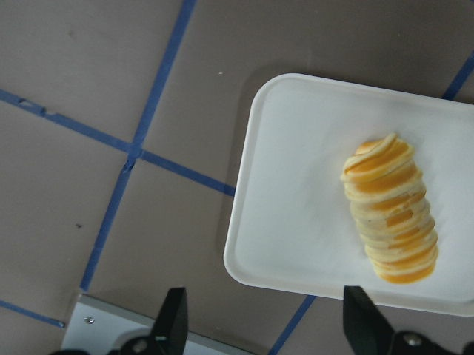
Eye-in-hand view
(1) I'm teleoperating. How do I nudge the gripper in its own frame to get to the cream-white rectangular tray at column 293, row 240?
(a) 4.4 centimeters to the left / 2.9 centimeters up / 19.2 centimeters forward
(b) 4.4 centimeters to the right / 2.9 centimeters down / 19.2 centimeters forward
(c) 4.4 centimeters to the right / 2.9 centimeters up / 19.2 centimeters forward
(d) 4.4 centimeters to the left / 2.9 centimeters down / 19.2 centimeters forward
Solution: b
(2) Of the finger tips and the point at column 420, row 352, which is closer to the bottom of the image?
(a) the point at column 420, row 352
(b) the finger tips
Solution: a
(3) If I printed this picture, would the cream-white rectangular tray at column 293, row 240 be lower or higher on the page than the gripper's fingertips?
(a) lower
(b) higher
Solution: b
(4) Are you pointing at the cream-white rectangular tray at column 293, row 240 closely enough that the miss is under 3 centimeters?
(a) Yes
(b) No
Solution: b
